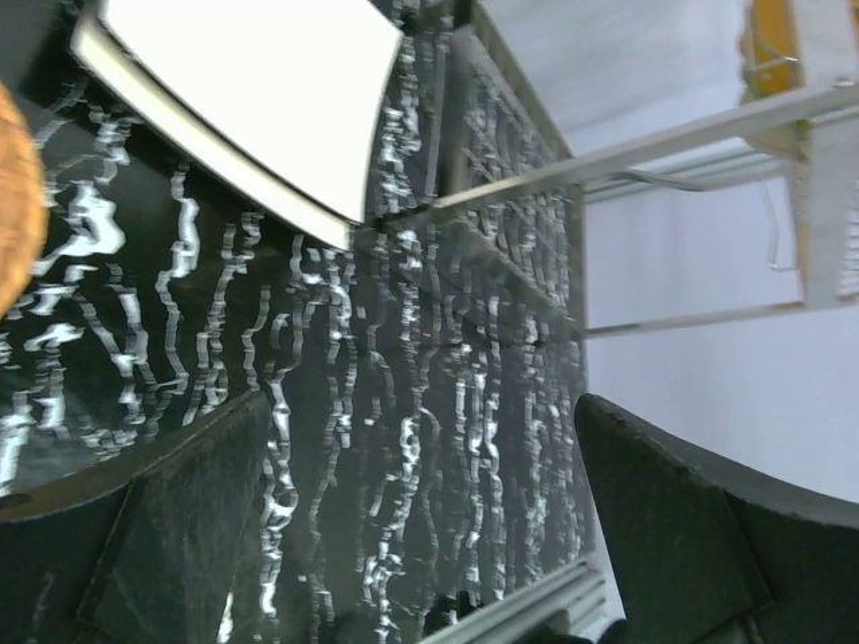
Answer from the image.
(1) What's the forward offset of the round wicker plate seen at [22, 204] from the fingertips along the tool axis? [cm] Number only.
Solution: 11.2
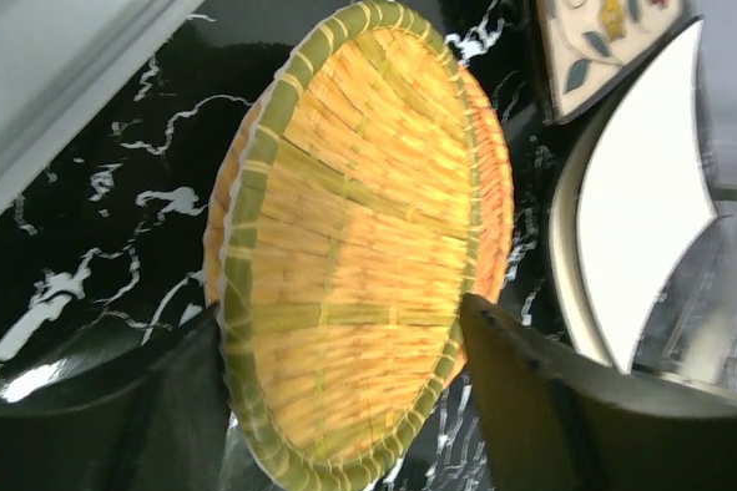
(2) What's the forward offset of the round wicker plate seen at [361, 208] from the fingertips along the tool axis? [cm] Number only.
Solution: 5.2
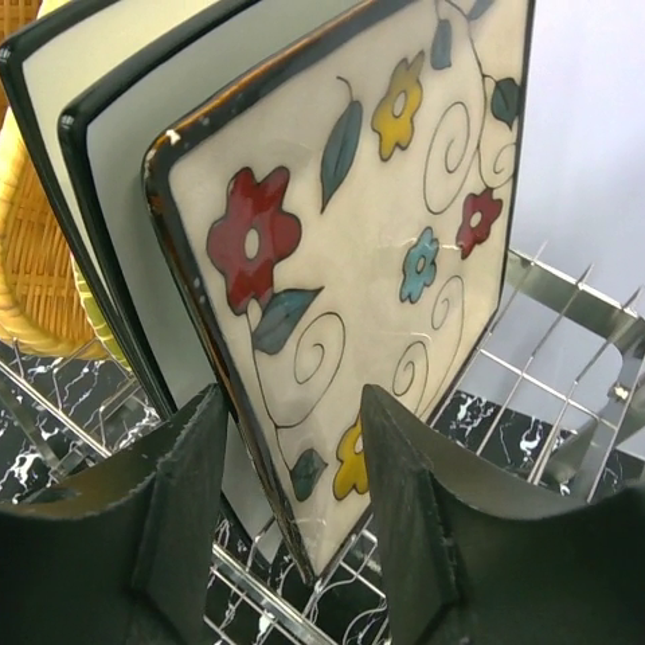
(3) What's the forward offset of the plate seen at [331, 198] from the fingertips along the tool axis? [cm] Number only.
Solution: 4.4
